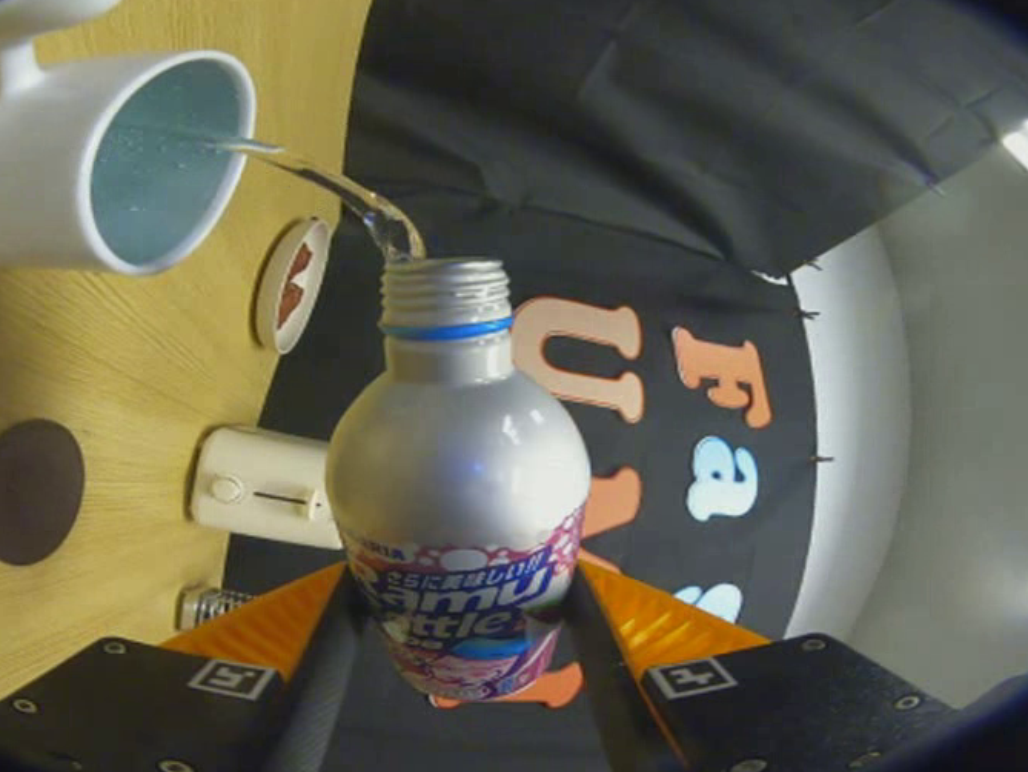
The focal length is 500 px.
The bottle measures 6.0 cm across.
